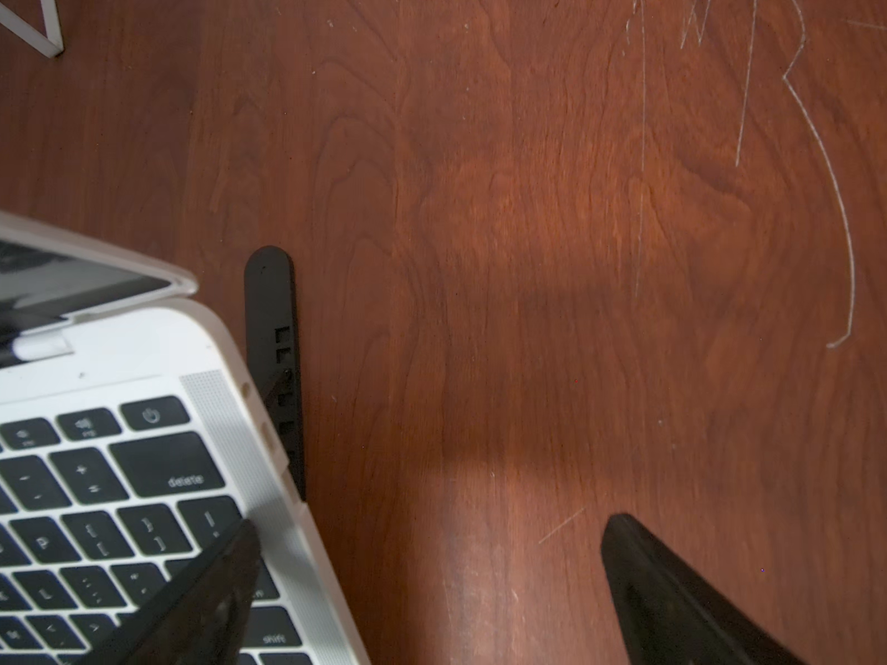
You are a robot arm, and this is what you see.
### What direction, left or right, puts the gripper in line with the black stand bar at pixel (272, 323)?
Left.

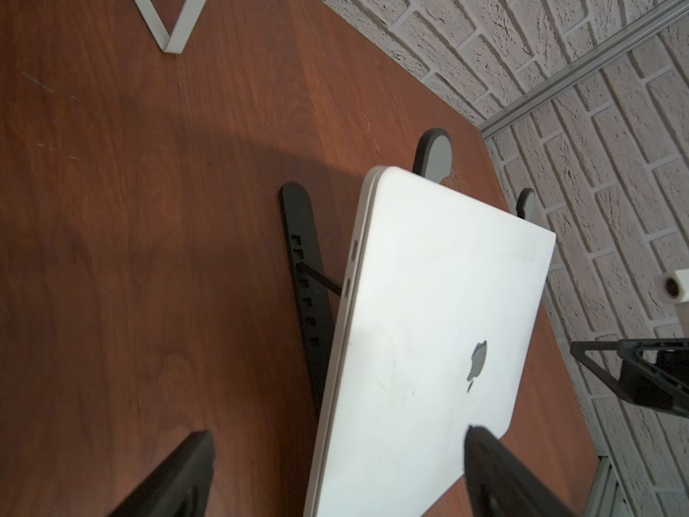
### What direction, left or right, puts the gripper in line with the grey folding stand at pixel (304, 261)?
Left.

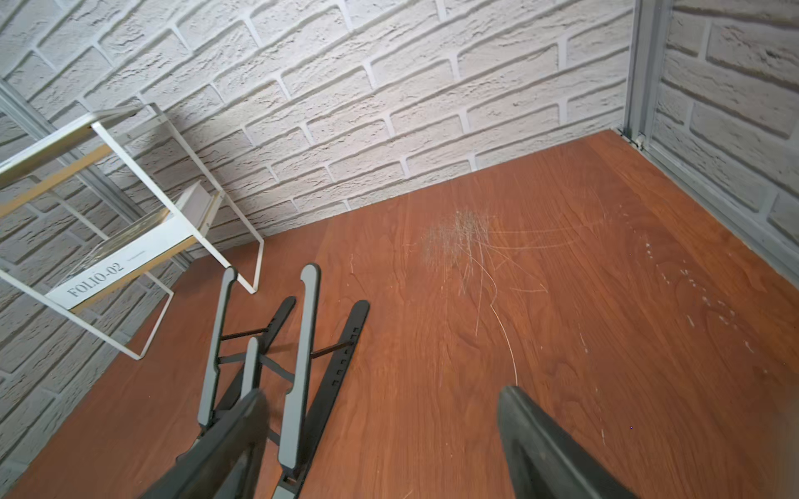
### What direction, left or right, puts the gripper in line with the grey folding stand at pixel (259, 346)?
Left.

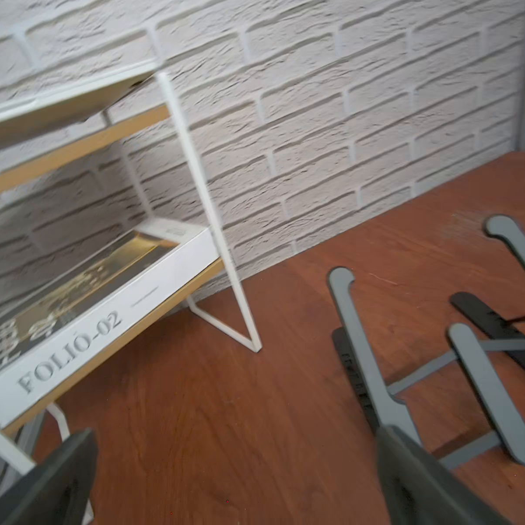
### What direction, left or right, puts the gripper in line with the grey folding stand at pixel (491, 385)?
Right.

